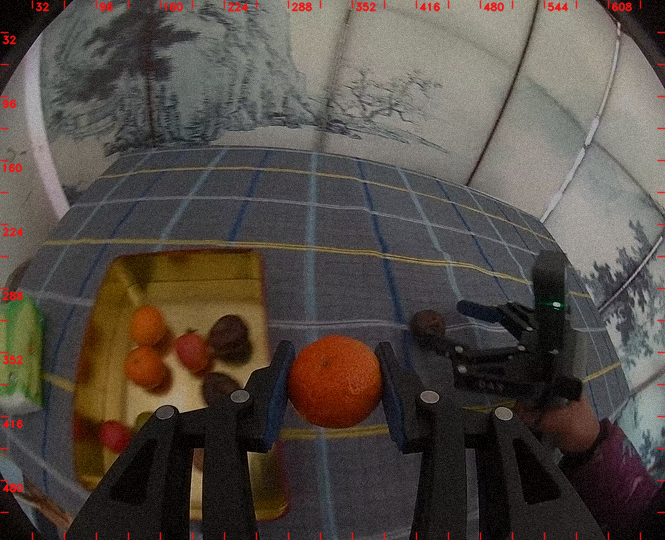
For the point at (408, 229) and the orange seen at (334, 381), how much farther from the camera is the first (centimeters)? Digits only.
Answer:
31.9
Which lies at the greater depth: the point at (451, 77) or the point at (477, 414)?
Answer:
point at (451, 77)
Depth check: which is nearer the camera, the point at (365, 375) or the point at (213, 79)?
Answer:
point at (365, 375)
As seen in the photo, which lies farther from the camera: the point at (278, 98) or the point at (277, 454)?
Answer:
point at (278, 98)
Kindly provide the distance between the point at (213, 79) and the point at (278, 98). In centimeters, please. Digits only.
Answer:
18.4
